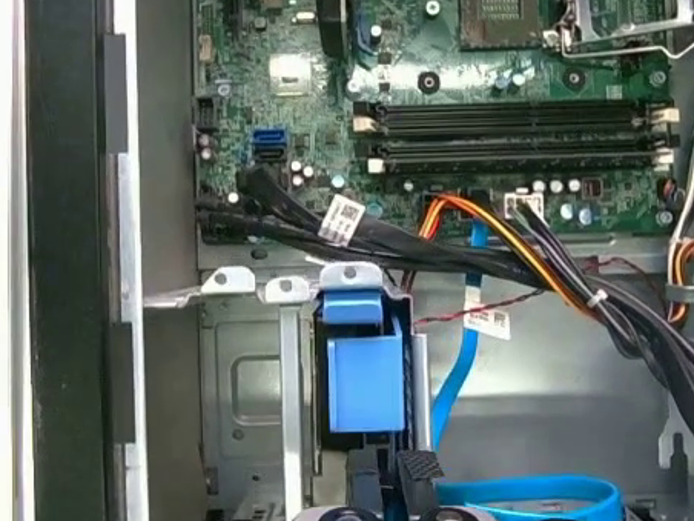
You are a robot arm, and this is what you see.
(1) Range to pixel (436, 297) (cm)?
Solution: The camera is 27.0 centimeters from pixel (436, 297).
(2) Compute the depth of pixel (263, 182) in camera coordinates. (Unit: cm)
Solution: About 26.1 centimeters from the camera.
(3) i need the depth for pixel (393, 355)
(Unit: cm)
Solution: Close to 17.1 centimeters.
